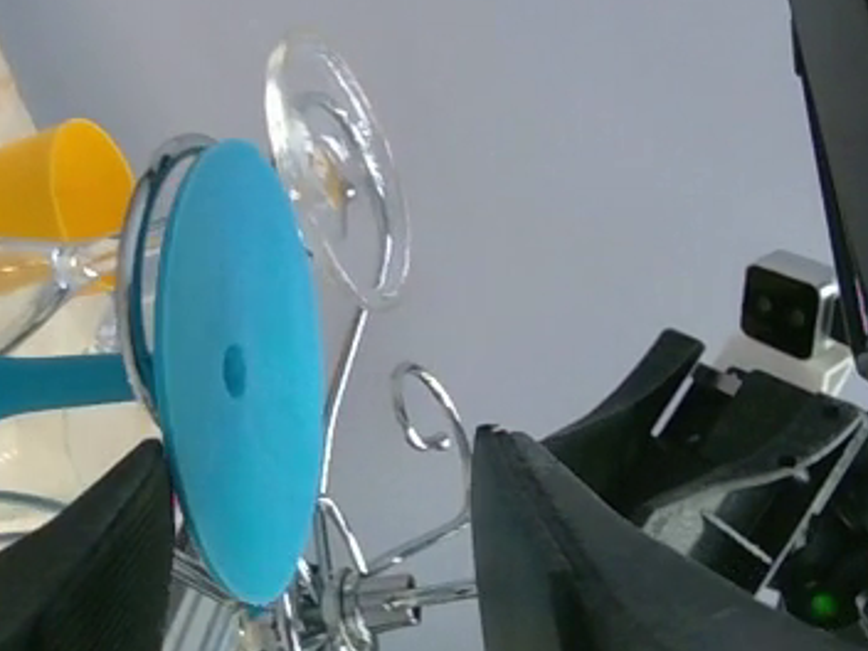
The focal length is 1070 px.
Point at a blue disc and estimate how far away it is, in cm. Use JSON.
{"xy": [242, 351], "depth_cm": 17.3}
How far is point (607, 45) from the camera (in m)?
0.756
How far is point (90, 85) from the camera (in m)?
0.838
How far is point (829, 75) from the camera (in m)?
0.175
